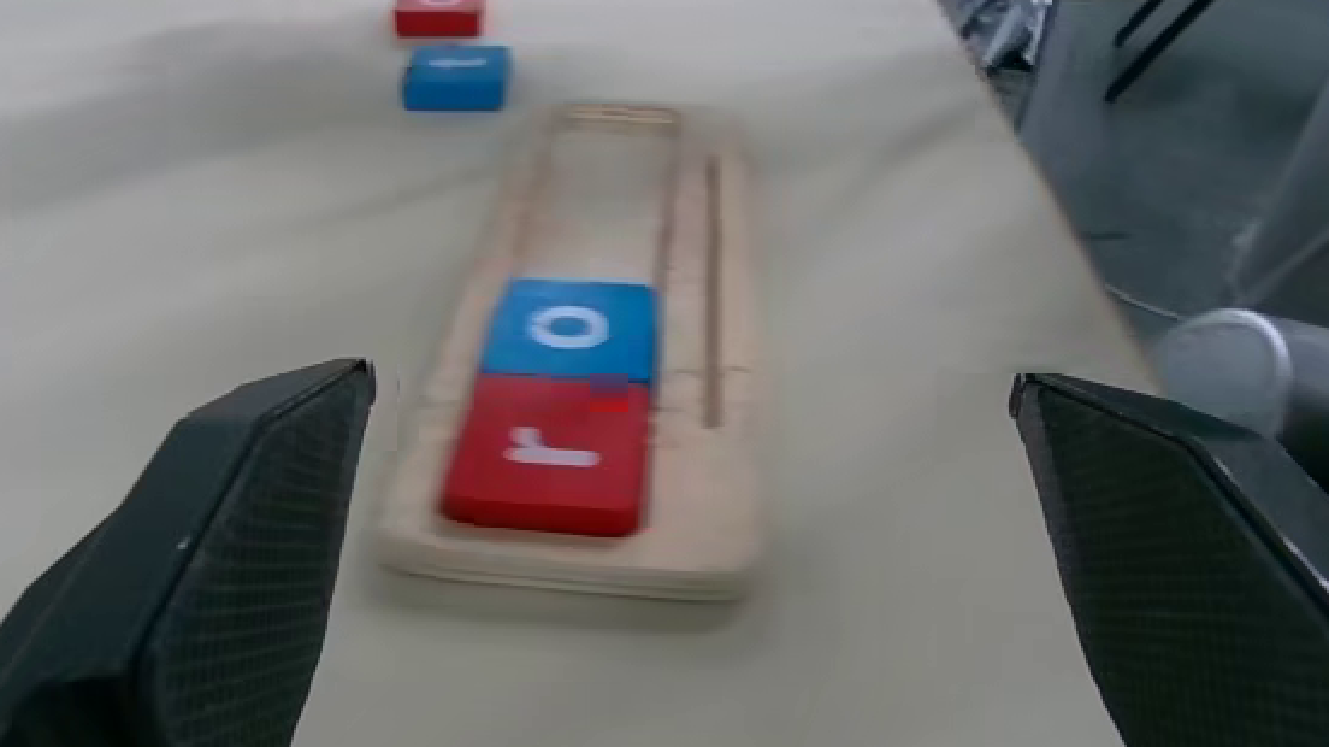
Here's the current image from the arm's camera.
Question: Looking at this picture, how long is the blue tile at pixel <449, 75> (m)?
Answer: 0.029 m

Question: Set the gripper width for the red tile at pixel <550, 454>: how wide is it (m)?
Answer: 0.029 m

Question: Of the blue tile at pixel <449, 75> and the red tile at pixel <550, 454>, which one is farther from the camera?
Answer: the blue tile

